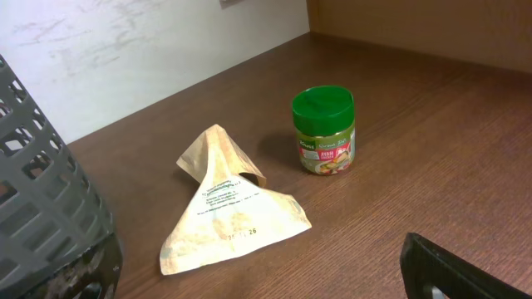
Trimming the image upward from its lower edge, which of the green-lidded jar or the cream paper pouch is the first to be trimmed off? -> the cream paper pouch
If the gripper were lined up over the green-lidded jar but meant to reach the cream paper pouch, which way should it shift in the image, right or left? -> left
If a robot asked for the item further left, in the camera's view, chose wrongly, which did it take, the green-lidded jar or the cream paper pouch? -> the green-lidded jar
